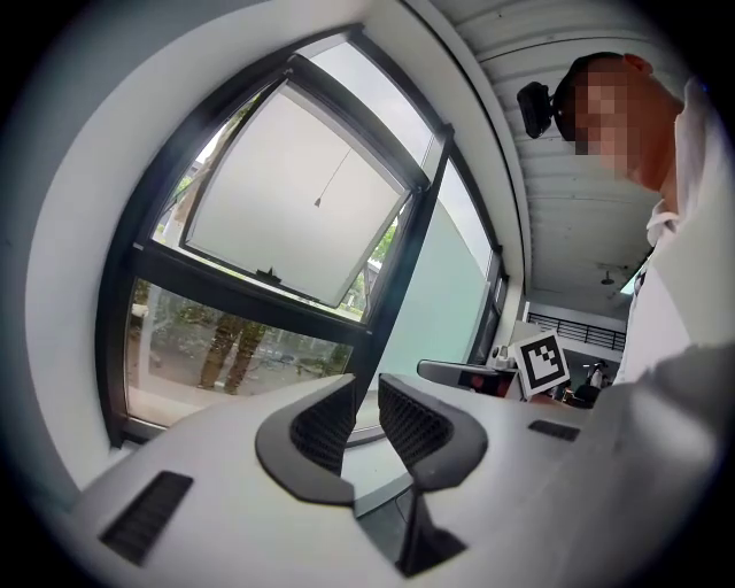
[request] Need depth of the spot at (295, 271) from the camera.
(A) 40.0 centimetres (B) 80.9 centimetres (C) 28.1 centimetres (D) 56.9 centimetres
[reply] B
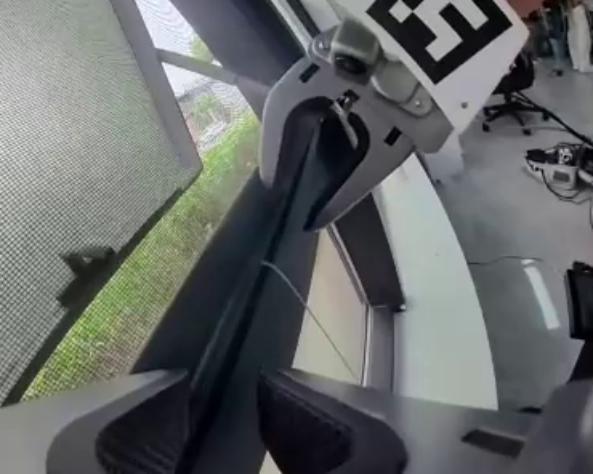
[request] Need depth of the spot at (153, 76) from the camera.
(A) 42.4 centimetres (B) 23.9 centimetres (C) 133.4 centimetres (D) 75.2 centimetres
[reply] A
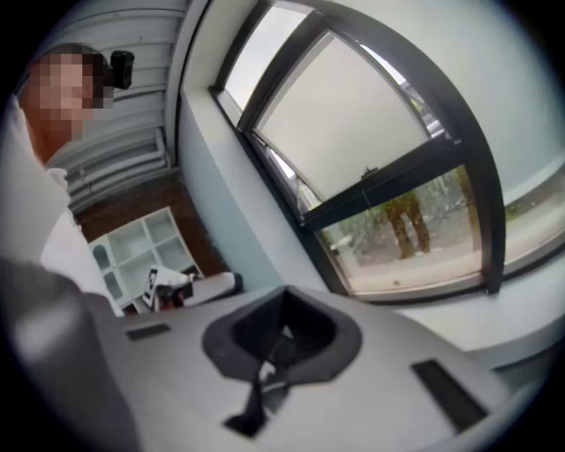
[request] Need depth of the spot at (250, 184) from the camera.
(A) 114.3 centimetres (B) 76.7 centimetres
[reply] B
